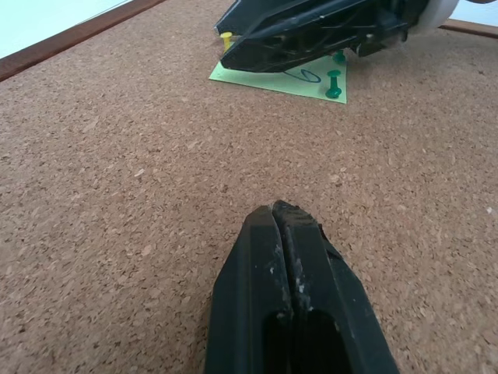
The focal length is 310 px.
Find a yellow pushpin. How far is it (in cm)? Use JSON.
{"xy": [226, 35], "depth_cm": 18.2}
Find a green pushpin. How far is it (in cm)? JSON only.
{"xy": [334, 91], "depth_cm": 16.5}
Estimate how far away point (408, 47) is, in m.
0.209
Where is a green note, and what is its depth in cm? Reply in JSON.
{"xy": [308, 79], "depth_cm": 17.5}
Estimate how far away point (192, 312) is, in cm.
8.8
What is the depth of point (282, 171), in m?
0.126
